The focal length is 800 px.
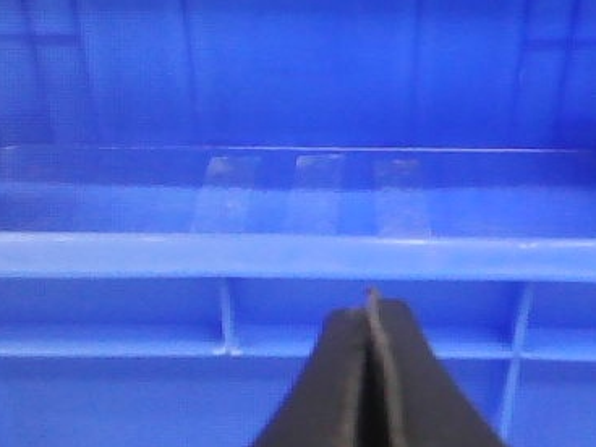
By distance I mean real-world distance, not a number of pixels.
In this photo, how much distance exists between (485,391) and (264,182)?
0.31 meters

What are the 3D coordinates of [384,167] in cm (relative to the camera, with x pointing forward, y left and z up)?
(50.1, -5.5, 3.5)

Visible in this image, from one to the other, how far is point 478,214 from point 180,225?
0.17 m

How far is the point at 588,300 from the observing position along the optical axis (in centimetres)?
18.3

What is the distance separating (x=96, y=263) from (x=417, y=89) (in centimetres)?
34.0

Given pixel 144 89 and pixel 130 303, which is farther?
pixel 144 89

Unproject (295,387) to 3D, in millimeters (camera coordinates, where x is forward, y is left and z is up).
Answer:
(92, 0, -18)

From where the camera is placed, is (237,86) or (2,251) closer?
(2,251)

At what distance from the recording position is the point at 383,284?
0.606ft

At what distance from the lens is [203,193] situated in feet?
1.59

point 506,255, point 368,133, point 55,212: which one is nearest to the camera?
point 506,255

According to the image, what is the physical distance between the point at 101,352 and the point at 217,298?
0.102ft

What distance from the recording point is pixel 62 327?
198mm

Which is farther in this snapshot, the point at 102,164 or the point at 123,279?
the point at 102,164

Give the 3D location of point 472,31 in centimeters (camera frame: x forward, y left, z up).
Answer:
(46.3, -10.4, 11.4)

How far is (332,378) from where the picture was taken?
0.09 m

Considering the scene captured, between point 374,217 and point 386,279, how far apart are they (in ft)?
0.95

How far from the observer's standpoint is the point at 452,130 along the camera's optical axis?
0.50 metres

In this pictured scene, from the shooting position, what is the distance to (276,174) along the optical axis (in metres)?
0.50

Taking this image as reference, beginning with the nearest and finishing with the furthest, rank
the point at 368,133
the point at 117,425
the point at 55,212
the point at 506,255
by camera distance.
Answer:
the point at 506,255 < the point at 117,425 < the point at 55,212 < the point at 368,133

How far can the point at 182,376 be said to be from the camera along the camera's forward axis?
206 mm

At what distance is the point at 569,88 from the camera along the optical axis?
0.48m

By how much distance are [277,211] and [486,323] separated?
289 millimetres
